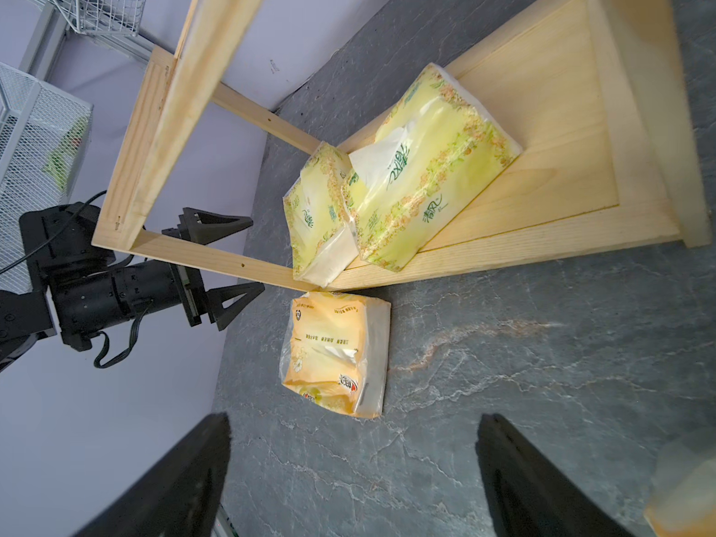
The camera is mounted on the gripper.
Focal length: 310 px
- What's the depth to the spot at (386, 523)?
- 25.1cm
- Looking at this photo, would you say the spot at (357, 265) is nearer to the camera than the spot at (249, 367)? Write 1 for yes and 0 for no.
- 1
- Say the depth of the spot at (599, 359).
- 17.4cm
- Estimate the distance between the camera and the spot at (438, 317).
- 25.4cm
- Find the real distance, not the image one, between the spot at (599, 359) and the spot at (438, 317).
- 10.5cm
- Next: the spot at (11, 451) or the spot at (445, 458), which is closer to the camera?
- the spot at (445, 458)
